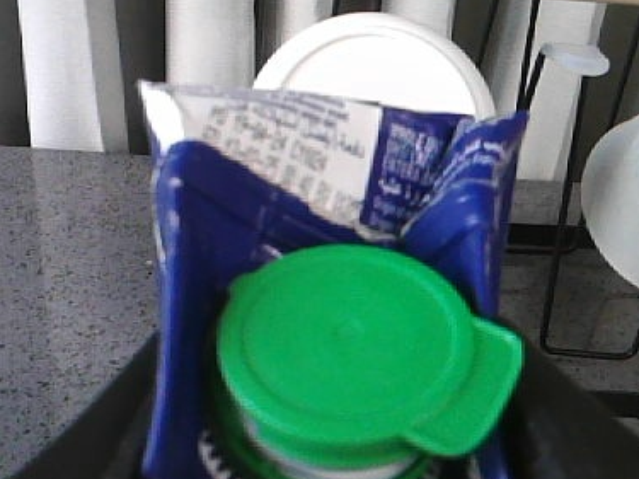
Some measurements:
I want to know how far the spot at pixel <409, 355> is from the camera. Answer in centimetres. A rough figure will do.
9
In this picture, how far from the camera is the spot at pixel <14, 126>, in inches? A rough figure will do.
21
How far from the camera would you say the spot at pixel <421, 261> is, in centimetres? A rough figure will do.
10
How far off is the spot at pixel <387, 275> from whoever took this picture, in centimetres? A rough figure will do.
10
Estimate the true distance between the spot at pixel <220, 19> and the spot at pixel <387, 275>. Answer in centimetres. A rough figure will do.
39
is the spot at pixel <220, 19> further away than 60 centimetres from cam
no
